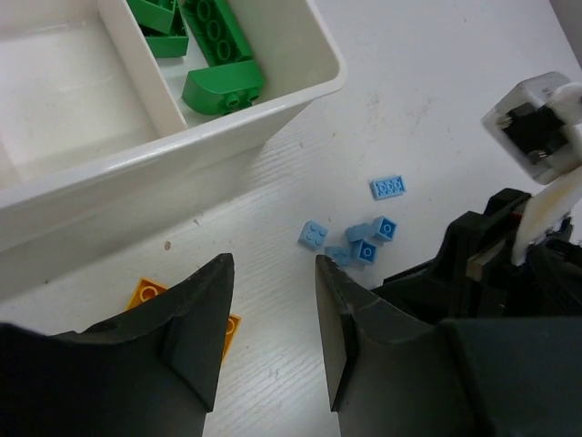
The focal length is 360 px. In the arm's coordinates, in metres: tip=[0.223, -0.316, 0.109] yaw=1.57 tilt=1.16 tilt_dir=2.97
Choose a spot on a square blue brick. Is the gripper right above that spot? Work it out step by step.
Square blue brick: at (365, 250)
Going straight down, the gripper lands at: (229, 280)
Offset right in the image ≈ 0.105 m
Offset up in the image ≈ 0.026 m
Image right, in the arm's axes = (cos(yaw), sin(yaw)) = (cos(1.57), sin(1.57)) = (0.001, 1.000)
Image up, in the arm's axes = (-sin(yaw), cos(yaw)) = (-1.000, 0.001)
Move = offset right × image right + offset up × image up = 0.105 × (0.001, 1.000) + 0.026 × (-1.000, 0.001) = (-0.026, 0.105) m
New position = tip + move = (0.223, -0.316) + (-0.026, 0.105) = (0.197, -0.211) m
Length of the move = √((-0.026)² + 0.105²) = 0.108 m
Lined up (within 0.02 m)? 0.108 ≥ 0.02, so no
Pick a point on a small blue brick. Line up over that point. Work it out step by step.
Small blue brick: at (388, 187)
Going straight down, the gripper lands at: (229, 280)
Offset right in the image ≈ 0.135 m
Offset up in the image ≈ 0.083 m
Image right, in the arm's axes = (cos(yaw), sin(yaw)) = (cos(1.57), sin(1.57)) = (0.001, 1.000)
Image up, in the arm's axes = (-sin(yaw), cos(yaw)) = (-1.000, 0.001)
Move = offset right × image right + offset up × image up = 0.135 × (0.001, 1.000) + 0.083 × (-1.000, 0.001) = (-0.083, 0.135) m
New position = tip + move = (0.223, -0.316) + (-0.083, 0.135) = (0.140, -0.181) m
Length of the move = √((-0.083)² + 0.135²) = 0.158 m
Lined up before the move (within 0.02 m)? 0.158 ≥ 0.02, so no
